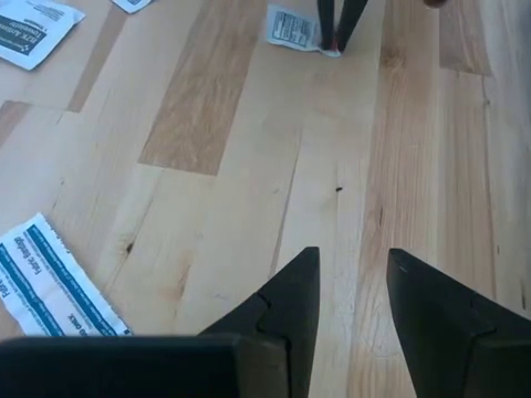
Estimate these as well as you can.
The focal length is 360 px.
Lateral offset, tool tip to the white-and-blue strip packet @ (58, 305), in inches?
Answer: 5.4 inches left
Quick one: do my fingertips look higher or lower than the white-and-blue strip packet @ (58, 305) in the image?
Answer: Higher
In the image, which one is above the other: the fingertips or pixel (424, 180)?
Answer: Pixel (424, 180)
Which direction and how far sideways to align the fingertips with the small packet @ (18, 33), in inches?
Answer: 8.1 inches left
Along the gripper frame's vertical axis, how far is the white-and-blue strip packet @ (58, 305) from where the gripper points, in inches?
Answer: 2.0 inches down
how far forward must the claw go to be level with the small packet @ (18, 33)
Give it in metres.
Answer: Approx. 0.156 metres
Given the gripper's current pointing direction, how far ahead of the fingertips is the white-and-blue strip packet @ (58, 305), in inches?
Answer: Approx. 1.8 inches
